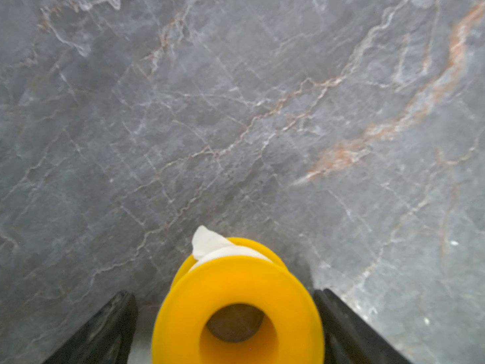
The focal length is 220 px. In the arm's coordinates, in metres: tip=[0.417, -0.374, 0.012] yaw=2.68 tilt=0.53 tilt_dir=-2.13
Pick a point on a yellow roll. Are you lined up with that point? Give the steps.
Yellow roll: at (237, 279)
Spot straight below the gripper: (223, 294)
Error right in the image: about 0.004 m
Error up in the image: about 0.015 m
Image right, in the arm's axes = (cos(yaw), sin(yaw)) = (cos(2.68), sin(2.68)) = (-0.895, 0.445)
Image up, in the arm's axes = (-sin(yaw), cos(yaw)) = (-0.445, -0.895)
Move = error right * image right + error up * image up = 0.004 * (-0.895, 0.445) + 0.015 * (-0.445, -0.895) = (-0.010, -0.012) m
Goal = tip + move = (0.417, -0.374) + (-0.010, -0.012) = (0.407, -0.386) m
Distance to move = sqrt((-0.010)^2 + (-0.012)^2) = 0.016 m
Lined up (within 0.02 m)? 0.016 < 0.02, so yes
